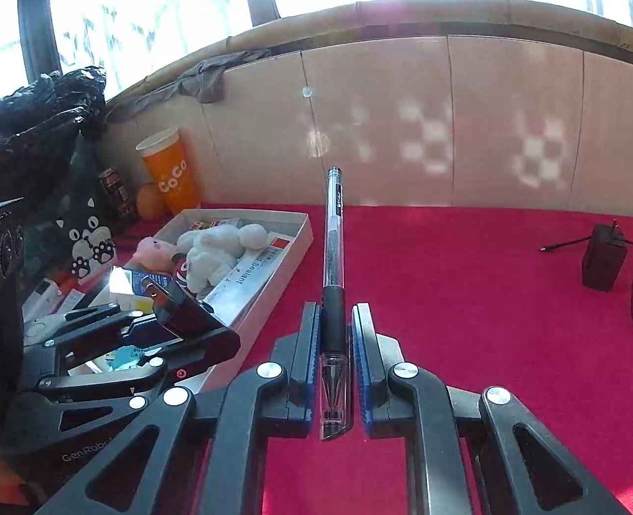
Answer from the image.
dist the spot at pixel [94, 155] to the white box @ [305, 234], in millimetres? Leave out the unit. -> 588
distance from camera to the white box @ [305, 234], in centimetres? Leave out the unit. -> 39.7
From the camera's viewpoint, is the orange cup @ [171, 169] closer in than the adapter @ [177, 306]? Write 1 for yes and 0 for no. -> 0
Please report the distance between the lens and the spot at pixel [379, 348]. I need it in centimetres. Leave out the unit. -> 9.1
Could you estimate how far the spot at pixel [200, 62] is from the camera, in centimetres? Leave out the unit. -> 40.7
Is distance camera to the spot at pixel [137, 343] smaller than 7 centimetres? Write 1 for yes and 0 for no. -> 0
